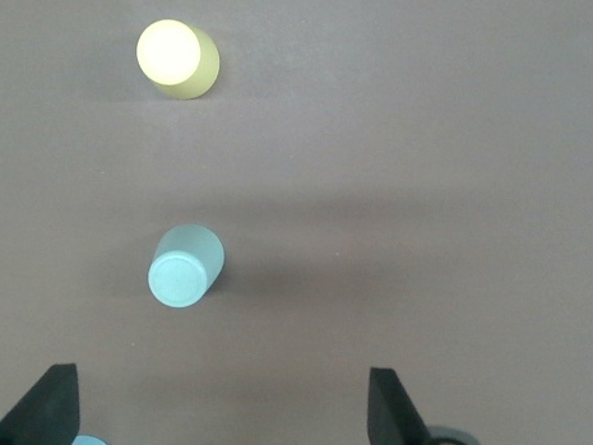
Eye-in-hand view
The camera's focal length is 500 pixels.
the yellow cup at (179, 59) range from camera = 42.2 centimetres.
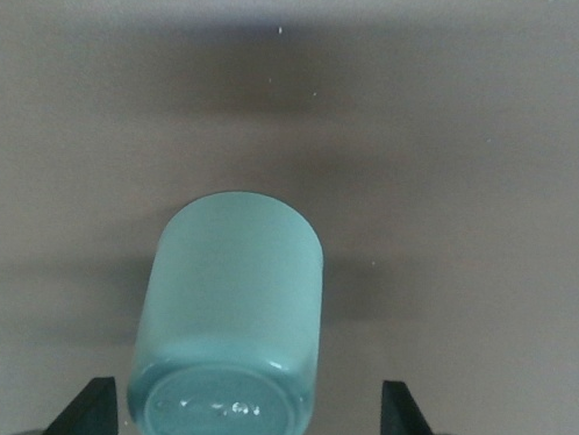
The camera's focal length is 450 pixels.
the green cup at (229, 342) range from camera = 12.0 centimetres.
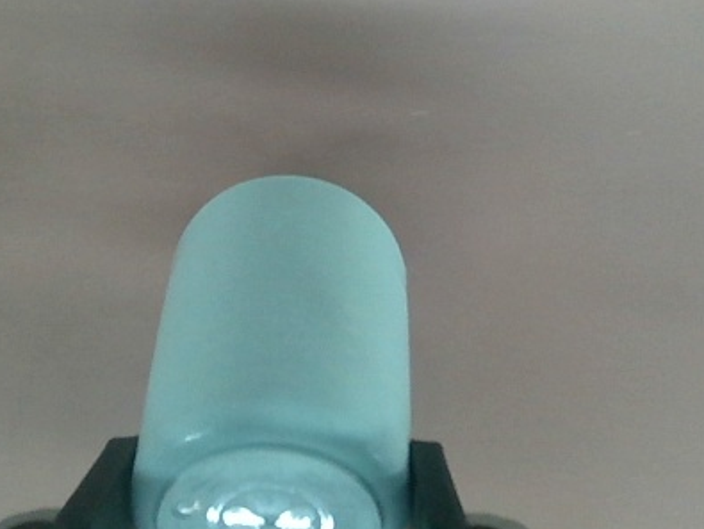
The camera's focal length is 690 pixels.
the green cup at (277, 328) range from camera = 14.4 centimetres.
